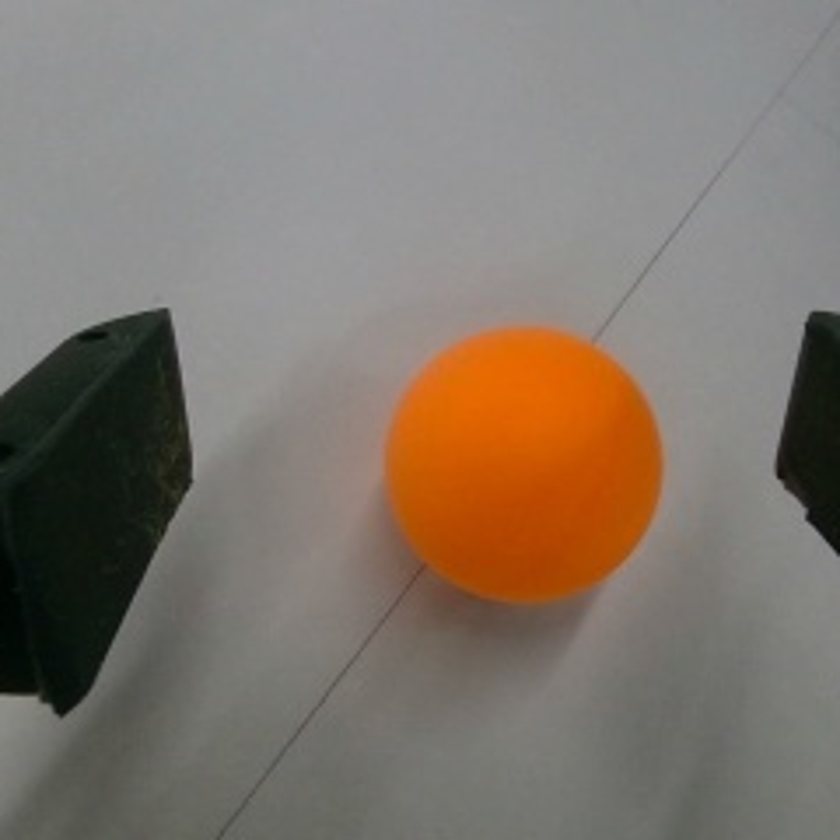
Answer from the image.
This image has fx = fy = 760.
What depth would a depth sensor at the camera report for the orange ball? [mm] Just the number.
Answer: 95
